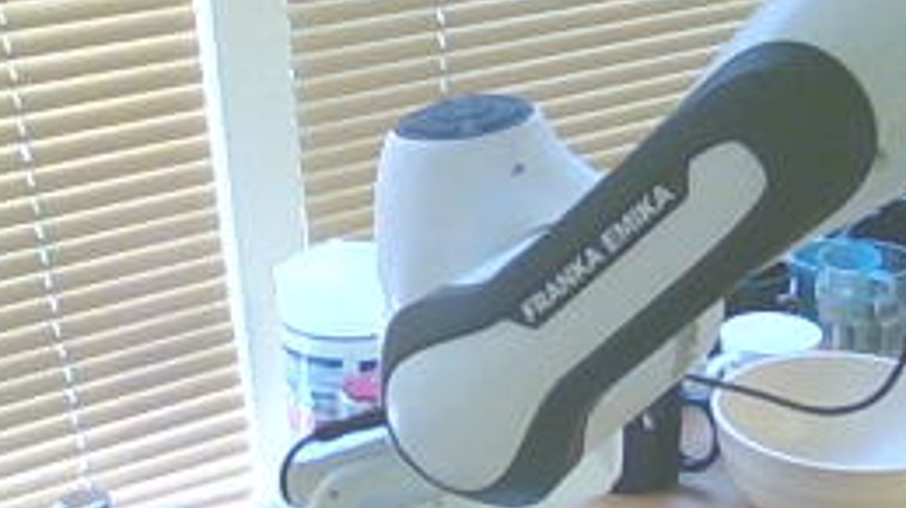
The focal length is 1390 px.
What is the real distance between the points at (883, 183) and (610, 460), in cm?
36.0
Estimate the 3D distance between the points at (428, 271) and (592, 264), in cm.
16.7
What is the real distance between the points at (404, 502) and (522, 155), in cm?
21.2
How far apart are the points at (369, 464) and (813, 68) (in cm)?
34.8
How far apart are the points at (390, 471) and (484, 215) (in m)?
0.159
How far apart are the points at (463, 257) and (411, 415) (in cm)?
10.7
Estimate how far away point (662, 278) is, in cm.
50.5
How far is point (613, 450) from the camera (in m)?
0.803
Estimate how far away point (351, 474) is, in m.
0.728
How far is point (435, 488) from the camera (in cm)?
76.3
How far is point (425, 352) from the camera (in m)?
0.578
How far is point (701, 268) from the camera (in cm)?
49.3
